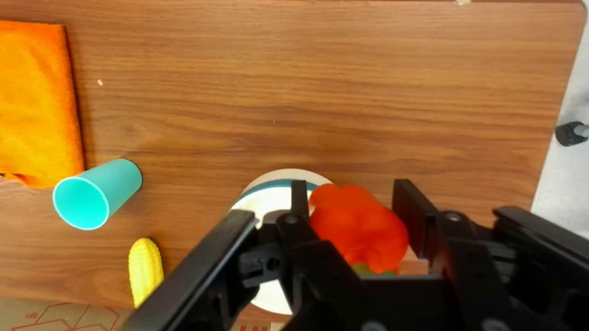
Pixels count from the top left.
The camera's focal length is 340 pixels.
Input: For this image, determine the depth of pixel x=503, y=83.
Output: around 28.2 cm
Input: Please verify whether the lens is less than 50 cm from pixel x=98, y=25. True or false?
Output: true
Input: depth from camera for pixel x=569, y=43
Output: around 26.8 cm
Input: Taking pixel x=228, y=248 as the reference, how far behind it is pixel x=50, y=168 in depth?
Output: around 23.1 cm
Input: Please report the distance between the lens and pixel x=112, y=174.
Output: around 30.4 cm
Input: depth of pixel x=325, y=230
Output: around 14.1 cm
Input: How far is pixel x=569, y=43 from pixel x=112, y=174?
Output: around 39.8 cm
